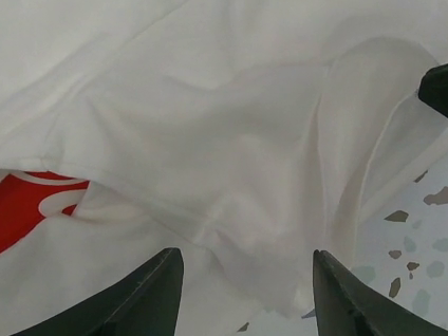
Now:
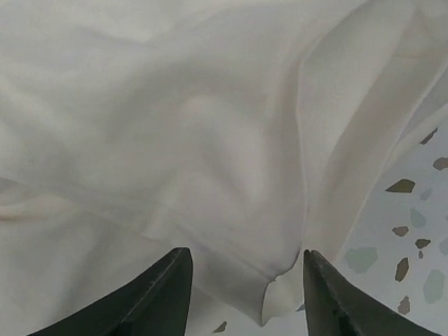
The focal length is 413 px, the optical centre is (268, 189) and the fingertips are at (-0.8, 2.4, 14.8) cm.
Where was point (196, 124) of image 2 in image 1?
[244, 155]
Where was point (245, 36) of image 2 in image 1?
[286, 89]
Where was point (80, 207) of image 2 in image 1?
[149, 215]
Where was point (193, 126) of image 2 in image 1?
[242, 157]
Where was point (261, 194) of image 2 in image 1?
[289, 214]
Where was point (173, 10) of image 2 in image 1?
[233, 66]
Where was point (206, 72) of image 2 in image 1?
[256, 114]
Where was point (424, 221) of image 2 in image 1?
[414, 247]
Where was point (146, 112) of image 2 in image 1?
[208, 142]
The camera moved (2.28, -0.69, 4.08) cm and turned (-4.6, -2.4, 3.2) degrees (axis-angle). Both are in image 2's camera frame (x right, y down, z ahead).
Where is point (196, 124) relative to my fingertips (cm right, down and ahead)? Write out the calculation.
Match in image 1: (244, 155)
Lens distortion: small
With the camera's turn undone = (244, 155) rotated by (4.6, 2.4, -3.2) degrees = (258, 122)
Parallax in x = 258 - 196 = 62 px
Pixels from centre = 258 - 268 = -10 px
Depth = (focal length * move right - pixels from centre * move ahead) / parallax = (413 * 2.28 - (-10) * 4.08) / 62 = (941.64 - (-40.8)) / 62 = 982.44 / 62 = 15.8 cm
Right of the camera = (x - centre x) * depth / focal length = (196 - 268) * 15.8 / 413 = -2.8 cm
Down from the camera = (y - centre y) * depth / focal length = (124 - 189) * 15.8 / 413 = -2.5 cm
From the fingertips = (right, down, depth) - fingertips = (-2.8, -2.5, 15.8) - (-0.8, 2.4, 14.8) = (-2.0, -4.9, 1.0) cm
Would closing now pinch that exact spot? no
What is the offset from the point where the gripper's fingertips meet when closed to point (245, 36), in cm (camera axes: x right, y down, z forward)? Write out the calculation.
Match in image 1: (286, 89)
Lens distortion: small
With the camera's turn undone = (286, 89) rotated by (4.6, 2.4, -3.2) degrees = (297, 51)
Parallax in x = 297 - 245 = 52 px
Pixels from centre = 297 - 268 = 29 px
Depth = (focal length * move right - pixels from centre * move ahead) / parallax = (413 * 2.28 - 29 * 4.08) / 52 = (941.64 - 118.32) / 52 = 823.32 / 52 = 15.8 cm
Right of the camera = (x - centre x) * depth / focal length = (245 - 268) * 15.8 / 413 = -0.9 cm
Down from the camera = (y - centre y) * depth / focal length = (36 - 189) * 15.8 / 413 = -5.9 cm
From the fingertips = (right, down, depth) - fingertips = (-0.9, -5.9, 15.8) - (-0.8, 2.4, 14.8) = (-0.1, -8.3, 1.0) cm
Would closing now pinch that exact spot? no
